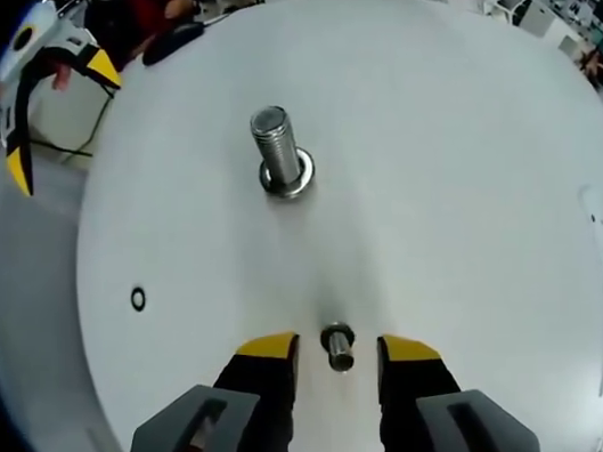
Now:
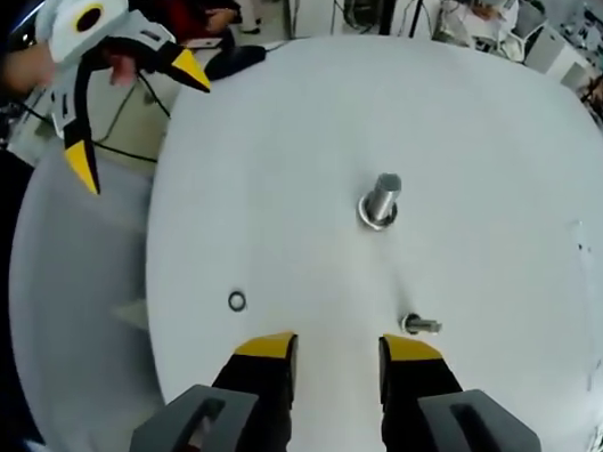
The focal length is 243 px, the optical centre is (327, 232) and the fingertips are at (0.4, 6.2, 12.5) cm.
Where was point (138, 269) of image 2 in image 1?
[72, 269]
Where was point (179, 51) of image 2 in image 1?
[94, 53]
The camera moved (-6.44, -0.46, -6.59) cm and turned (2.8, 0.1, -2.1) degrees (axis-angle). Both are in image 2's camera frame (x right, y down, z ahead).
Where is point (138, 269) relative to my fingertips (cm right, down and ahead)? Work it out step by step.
Match in image 1: (72, 269)
Lens distortion: too large to triangulate
Estimated depth ≈ 21.8 cm
Right of the camera ≈ -22.1 cm
Down from the camera ≈ 4.4 cm
Offset = (right, down, depth) − fingertips = (-22.1, 4.4, 21.8) − (0.4, 6.2, 12.5) = (-22.5, -1.8, 9.3) cm
Is that point where the fingertips would close? no
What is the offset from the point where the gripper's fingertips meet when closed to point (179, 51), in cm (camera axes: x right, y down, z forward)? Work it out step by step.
Match in image 1: (94, 53)
Lens distortion: too large to triangulate
Estimated depth ≈ 13.6 cm
Right of the camera ≈ -12.9 cm
Down from the camera ≈ -15.7 cm
Offset = (right, down, depth) − fingertips = (-12.9, -15.7, 13.6) − (0.4, 6.2, 12.5) = (-13.3, -21.9, 1.1) cm
Is that point where the fingertips would close? no
